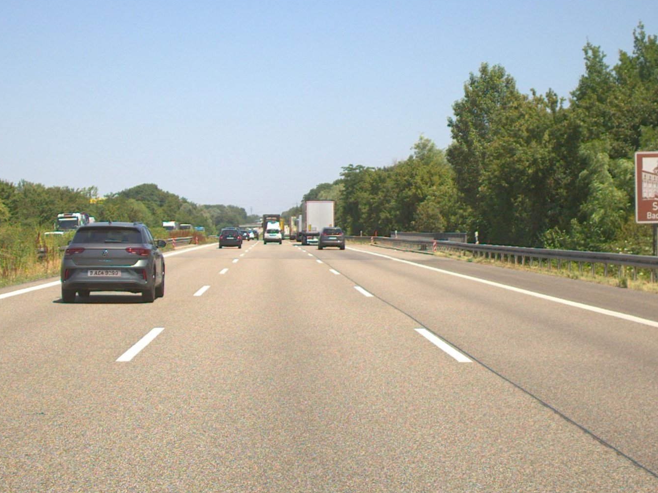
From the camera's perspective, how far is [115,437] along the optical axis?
39.1 ft

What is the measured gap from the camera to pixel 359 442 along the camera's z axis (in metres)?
11.8

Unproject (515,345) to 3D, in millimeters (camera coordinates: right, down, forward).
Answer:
(2337, 1226, 21171)

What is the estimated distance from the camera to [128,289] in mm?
30035

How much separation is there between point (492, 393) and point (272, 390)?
6.52 feet

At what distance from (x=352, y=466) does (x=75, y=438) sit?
217 centimetres

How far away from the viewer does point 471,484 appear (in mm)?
9875

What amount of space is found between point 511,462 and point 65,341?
1158 cm

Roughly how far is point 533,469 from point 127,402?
4.67 metres

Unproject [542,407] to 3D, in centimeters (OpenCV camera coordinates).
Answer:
(176, 132, 1397)

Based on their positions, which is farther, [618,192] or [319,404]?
[618,192]

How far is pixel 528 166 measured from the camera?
2968 inches

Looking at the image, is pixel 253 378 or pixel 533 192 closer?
pixel 253 378

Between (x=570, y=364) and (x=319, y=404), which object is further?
(x=570, y=364)

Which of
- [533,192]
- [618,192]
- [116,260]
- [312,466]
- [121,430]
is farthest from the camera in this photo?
[533,192]

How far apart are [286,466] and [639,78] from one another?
64.4 meters

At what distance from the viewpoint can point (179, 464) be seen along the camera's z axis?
34.8 feet

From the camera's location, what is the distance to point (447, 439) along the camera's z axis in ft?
39.3

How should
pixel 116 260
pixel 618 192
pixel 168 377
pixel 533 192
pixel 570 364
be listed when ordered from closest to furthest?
pixel 168 377, pixel 570 364, pixel 116 260, pixel 618 192, pixel 533 192

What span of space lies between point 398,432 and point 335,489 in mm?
2396

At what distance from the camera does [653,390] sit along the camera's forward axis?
615 inches

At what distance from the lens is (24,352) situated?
19.5 metres

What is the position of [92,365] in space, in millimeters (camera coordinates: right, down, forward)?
(-2504, 1250, 17829)
